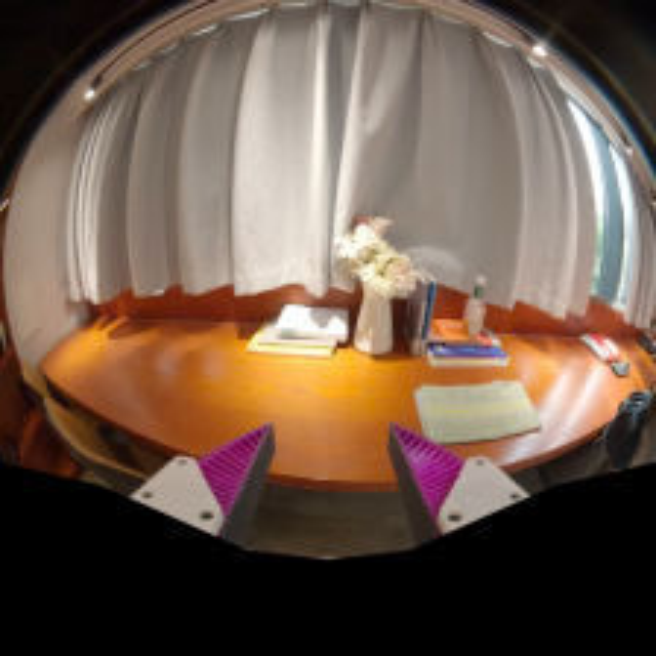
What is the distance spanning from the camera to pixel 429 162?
0.640 metres

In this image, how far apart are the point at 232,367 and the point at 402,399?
48.9cm

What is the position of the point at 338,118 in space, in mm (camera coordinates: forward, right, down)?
(544, 28, -593)

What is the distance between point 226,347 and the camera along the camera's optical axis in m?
0.829

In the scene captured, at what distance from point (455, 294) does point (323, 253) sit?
1.667ft

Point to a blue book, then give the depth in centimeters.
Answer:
(464, 349), 74.0 centimeters

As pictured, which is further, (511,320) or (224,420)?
(511,320)

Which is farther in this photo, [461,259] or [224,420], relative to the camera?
[461,259]

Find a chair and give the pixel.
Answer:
(74,440)

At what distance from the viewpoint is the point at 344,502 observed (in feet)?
3.414

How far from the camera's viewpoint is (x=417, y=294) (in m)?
0.731

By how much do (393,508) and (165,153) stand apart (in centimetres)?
185.5

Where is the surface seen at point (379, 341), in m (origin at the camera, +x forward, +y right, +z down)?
(0.768, 0.154, 0.042)

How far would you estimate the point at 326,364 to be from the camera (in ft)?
2.428

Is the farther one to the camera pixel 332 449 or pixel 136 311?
pixel 136 311

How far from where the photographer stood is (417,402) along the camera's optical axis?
58.2 cm

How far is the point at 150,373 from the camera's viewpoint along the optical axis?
67.7 cm

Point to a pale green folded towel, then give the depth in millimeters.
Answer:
(475, 411), 531 millimeters

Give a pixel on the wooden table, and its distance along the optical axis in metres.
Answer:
(265, 396), 0.617 metres

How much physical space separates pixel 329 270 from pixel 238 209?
0.324 meters

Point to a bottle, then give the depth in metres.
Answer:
[475,306], 0.711 metres

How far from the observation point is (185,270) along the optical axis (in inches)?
30.08
